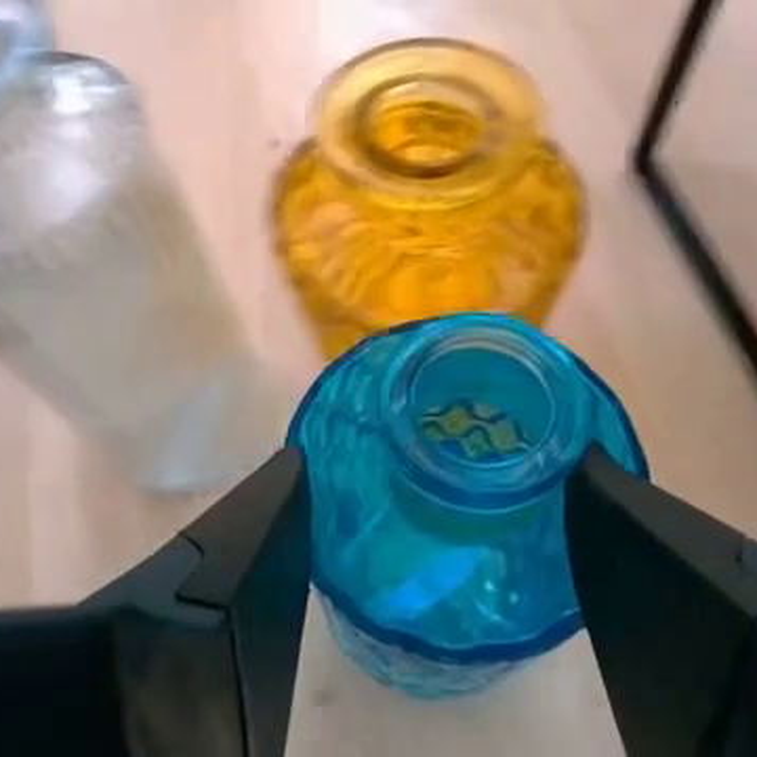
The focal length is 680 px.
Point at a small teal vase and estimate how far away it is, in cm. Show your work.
Location: (453, 417)
Edges: (408, 325), (529, 657)
Size in the image = √((529 − 408)² + (657 − 325)²) = 353 px
Real size ≈ 5.2 cm
Depth = focal length × real size / size in the image = 680 × 5.2 / 353 = 10.0 cm
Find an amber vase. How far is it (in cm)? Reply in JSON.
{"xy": [427, 213], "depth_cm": 11.8}
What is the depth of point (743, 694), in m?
0.059
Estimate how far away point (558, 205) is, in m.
0.131
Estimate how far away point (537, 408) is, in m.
0.102
